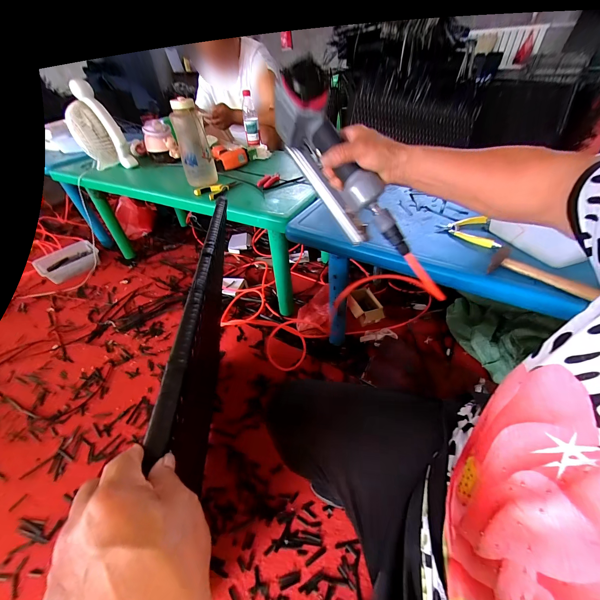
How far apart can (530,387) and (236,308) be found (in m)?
1.102

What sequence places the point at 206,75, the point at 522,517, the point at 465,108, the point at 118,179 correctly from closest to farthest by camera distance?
1. the point at 522,517
2. the point at 118,179
3. the point at 465,108
4. the point at 206,75

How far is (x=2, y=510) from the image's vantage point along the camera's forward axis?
2.254 feet

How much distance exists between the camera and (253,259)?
4.892 feet

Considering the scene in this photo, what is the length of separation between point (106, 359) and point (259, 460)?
731 mm

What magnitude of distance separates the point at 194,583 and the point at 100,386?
106.4 centimetres

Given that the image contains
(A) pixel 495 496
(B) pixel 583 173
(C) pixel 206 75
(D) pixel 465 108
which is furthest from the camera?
(C) pixel 206 75

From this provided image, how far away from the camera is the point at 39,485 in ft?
2.391

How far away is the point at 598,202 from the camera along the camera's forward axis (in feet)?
0.809

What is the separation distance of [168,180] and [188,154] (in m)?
0.433

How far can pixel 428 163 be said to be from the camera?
0.344 m

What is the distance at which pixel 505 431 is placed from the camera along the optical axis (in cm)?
20.2

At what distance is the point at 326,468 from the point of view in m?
0.374

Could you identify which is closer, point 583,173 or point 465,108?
point 583,173

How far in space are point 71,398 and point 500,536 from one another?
118.6 cm

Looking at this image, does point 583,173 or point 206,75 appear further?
point 206,75

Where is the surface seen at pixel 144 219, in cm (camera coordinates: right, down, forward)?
(-101.0, -52.1, 174.2)

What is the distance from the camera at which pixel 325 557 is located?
1.951 feet

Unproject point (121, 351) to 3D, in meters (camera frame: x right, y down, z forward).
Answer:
(-0.705, 0.205, 1.060)

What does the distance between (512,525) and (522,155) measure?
0.369 m

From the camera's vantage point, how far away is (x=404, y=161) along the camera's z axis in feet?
1.130

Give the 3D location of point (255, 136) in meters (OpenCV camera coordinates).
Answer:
(-0.210, -0.766, 1.253)
